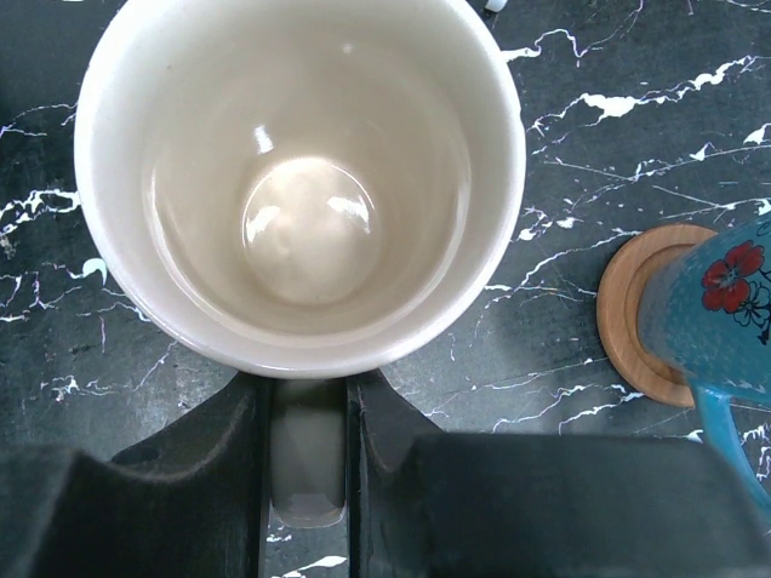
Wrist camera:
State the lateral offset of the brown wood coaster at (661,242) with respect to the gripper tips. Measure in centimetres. 16.7 to the right
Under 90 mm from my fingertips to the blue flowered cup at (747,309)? no
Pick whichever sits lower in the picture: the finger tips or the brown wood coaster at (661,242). the finger tips
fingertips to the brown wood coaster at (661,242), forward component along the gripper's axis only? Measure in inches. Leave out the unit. 3.9
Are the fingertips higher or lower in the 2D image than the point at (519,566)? higher
